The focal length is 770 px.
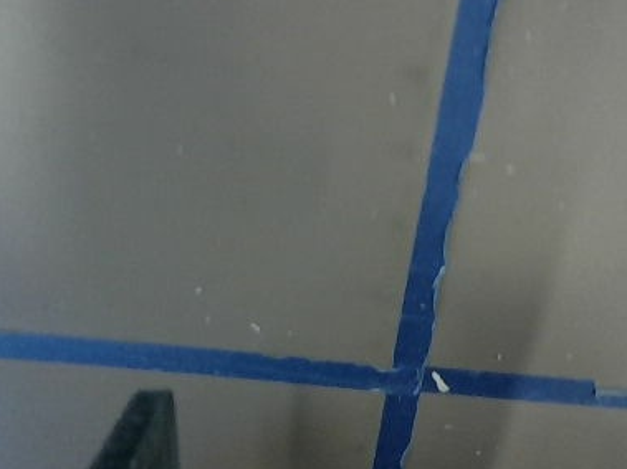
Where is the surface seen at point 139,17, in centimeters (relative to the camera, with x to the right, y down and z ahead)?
(-3.8, -4.8, 17.2)

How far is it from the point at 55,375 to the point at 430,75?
0.137 metres

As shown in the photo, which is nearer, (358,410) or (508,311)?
(508,311)

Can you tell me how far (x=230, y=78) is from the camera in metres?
0.178

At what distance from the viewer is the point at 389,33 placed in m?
0.171

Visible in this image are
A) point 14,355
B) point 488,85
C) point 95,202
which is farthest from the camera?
point 14,355

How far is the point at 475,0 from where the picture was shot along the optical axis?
0.544 ft

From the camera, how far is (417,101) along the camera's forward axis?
0.586 feet

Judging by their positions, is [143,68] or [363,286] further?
[363,286]

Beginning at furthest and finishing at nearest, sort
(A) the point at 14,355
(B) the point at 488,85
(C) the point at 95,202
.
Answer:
(A) the point at 14,355
(C) the point at 95,202
(B) the point at 488,85

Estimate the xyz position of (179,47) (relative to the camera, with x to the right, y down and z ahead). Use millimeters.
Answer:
(-30, -42, 175)

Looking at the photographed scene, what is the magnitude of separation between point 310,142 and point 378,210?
0.082 feet

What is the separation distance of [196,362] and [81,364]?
33 mm

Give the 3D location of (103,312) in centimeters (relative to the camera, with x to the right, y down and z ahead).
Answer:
(-5.7, 2.1, 21.5)

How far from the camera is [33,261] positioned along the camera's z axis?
20.8cm

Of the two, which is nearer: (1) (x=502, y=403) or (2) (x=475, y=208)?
(2) (x=475, y=208)

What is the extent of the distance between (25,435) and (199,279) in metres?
0.081

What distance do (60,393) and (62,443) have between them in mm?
20

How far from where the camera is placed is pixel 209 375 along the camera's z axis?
8.86 inches

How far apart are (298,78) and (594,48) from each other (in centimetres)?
6.7

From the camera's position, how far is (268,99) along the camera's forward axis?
7.11 inches

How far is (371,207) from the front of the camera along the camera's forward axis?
0.194m

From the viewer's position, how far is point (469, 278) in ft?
0.668
